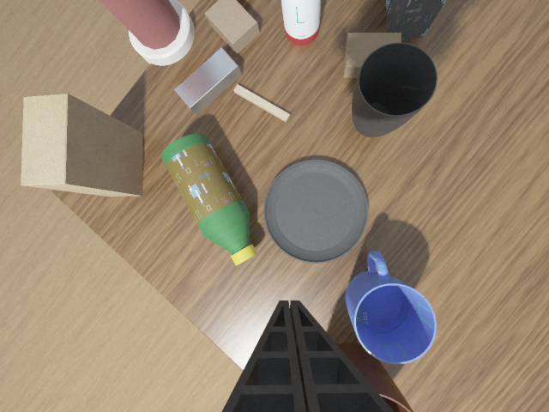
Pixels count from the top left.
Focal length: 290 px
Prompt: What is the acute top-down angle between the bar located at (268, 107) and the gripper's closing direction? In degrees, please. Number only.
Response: 32

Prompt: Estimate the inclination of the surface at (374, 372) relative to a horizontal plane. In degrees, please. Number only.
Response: 86

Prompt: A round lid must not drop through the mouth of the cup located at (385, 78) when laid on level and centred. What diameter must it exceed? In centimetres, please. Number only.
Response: 7

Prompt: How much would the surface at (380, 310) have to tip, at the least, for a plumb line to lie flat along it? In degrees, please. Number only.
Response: 90

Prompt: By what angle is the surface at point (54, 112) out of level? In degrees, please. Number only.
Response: 0

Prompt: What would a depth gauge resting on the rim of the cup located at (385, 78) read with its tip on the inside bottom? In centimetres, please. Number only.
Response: 11

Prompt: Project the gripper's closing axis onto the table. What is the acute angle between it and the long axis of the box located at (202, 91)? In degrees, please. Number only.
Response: 40

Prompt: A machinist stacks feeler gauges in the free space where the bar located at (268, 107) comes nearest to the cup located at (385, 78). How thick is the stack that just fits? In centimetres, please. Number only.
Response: 8

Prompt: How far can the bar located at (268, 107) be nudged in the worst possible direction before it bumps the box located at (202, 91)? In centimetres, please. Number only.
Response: 1

